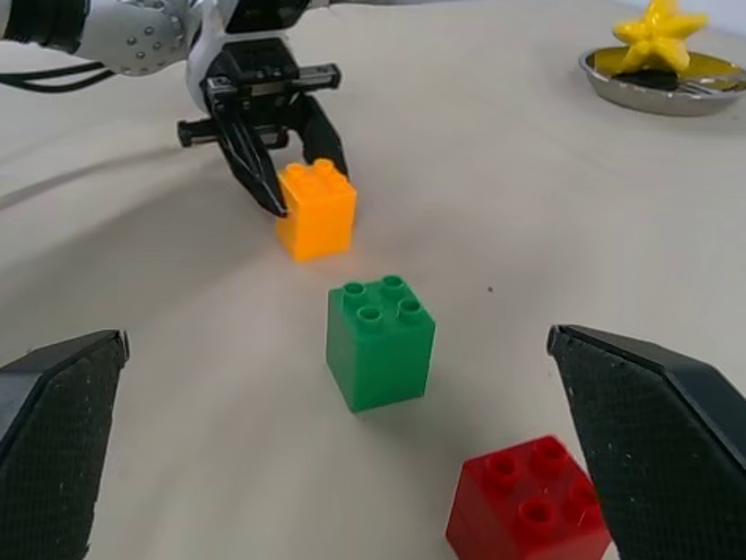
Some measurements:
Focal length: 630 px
Question: For reaching the orange cube at (316, 229), does the red cube at (527, 532) go up or down in the picture?
A. up
B. down
Answer: A. up

Question: If the orange cube at (316, 229) stays put, which way does the red cube at (527, 532) go to reach it, right or left?
A. right
B. left
Answer: B. left

Question: Which vertical direction in the frame gets the orange cube at (316, 229) over to the studded green cube at (379, 339)?
A. up
B. down
Answer: B. down

Question: Camera-relative depth: does the orange cube at (316, 229) move closer or farther to get to the red cube at (527, 532)?
A. closer
B. farther
Answer: A. closer

